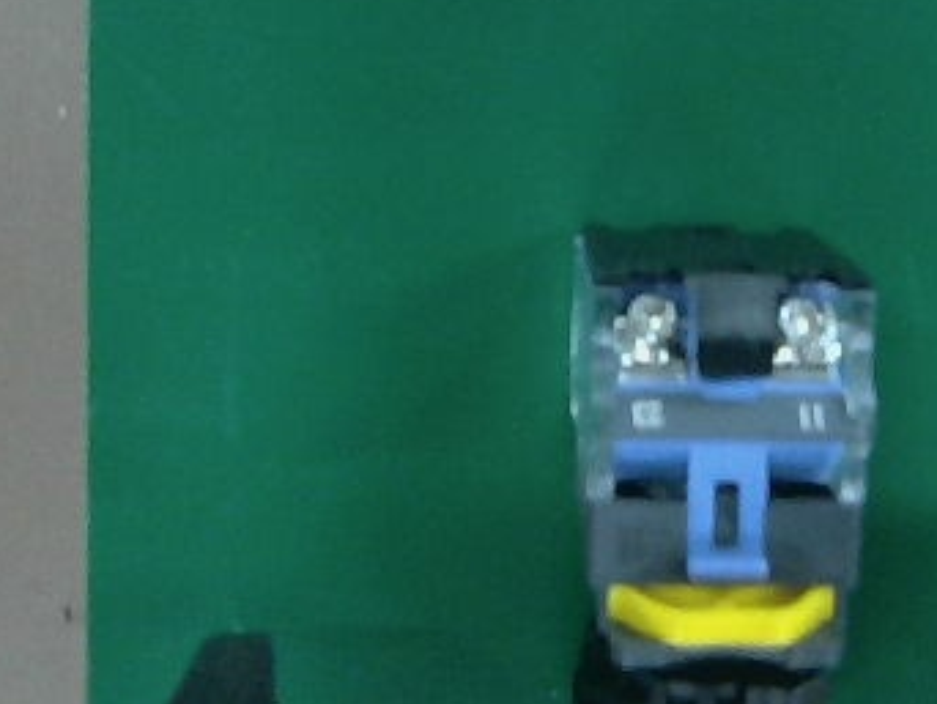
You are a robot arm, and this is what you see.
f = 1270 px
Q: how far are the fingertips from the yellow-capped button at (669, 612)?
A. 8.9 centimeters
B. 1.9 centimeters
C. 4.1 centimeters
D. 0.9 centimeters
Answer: B. 1.9 centimeters
